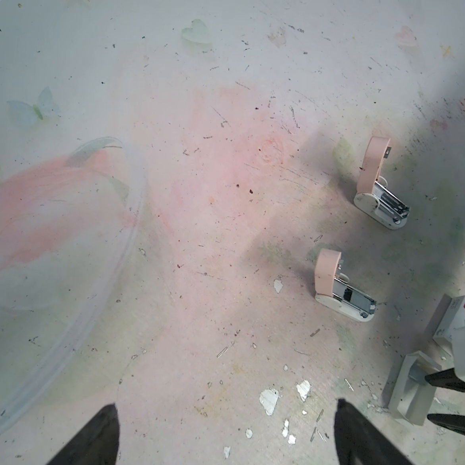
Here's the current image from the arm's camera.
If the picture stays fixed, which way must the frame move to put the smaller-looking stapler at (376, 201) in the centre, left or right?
right

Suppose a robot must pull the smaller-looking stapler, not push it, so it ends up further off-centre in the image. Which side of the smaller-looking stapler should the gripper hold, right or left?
right

